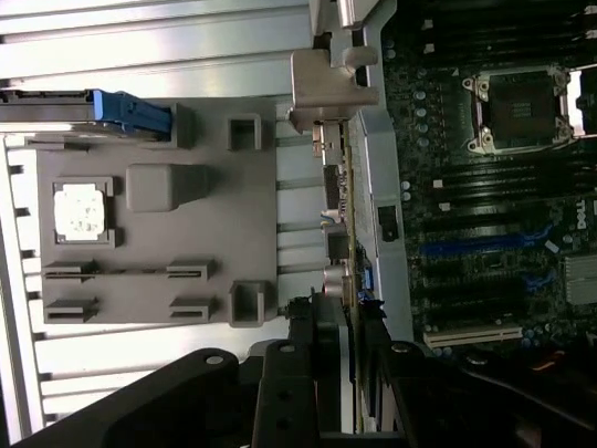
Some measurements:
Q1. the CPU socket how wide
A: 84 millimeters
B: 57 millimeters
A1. A

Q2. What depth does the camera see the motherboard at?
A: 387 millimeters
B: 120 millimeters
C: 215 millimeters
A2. A

